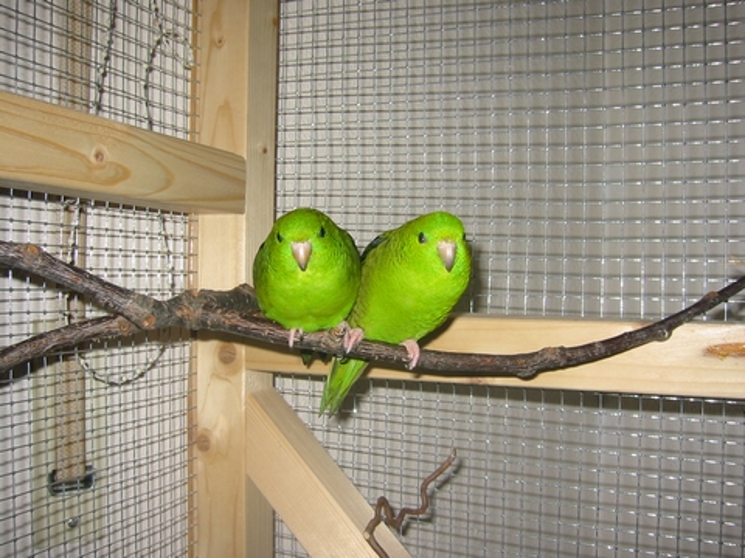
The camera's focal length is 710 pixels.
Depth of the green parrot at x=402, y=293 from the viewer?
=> Around 0.417 m
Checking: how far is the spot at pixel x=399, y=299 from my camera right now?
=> Around 0.420 m
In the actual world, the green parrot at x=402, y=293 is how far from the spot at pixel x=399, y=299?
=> Around 0.005 m
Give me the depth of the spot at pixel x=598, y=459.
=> Around 0.623 m
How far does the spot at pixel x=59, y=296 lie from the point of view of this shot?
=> Around 0.458 m
